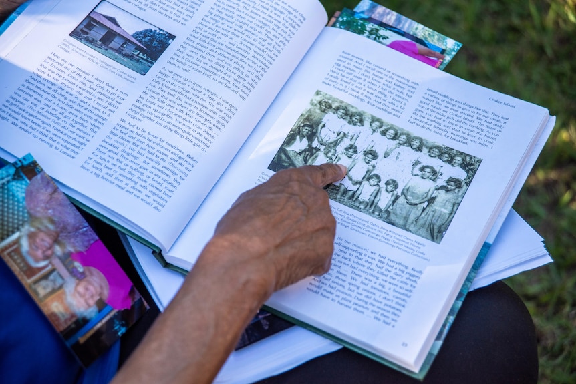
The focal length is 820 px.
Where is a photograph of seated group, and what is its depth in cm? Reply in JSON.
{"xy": [380, 165], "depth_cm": 65.3}
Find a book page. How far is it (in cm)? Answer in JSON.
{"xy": [373, 237], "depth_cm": 62.6}
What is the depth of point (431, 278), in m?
0.609
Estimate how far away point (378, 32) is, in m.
0.728
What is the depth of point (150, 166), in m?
0.630
